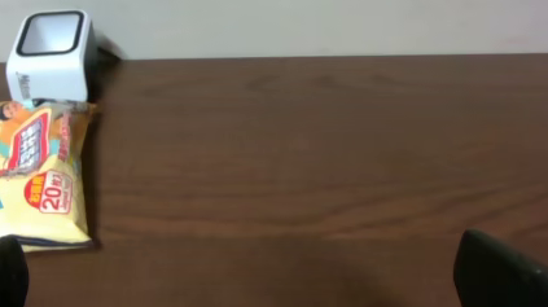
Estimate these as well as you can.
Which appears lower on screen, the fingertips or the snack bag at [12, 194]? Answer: The fingertips are lower in the image.
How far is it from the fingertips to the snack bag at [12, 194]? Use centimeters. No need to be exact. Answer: It's 26 cm.
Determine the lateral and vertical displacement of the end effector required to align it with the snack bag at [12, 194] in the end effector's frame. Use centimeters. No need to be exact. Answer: Move the gripper 16 cm left and 10 cm down.
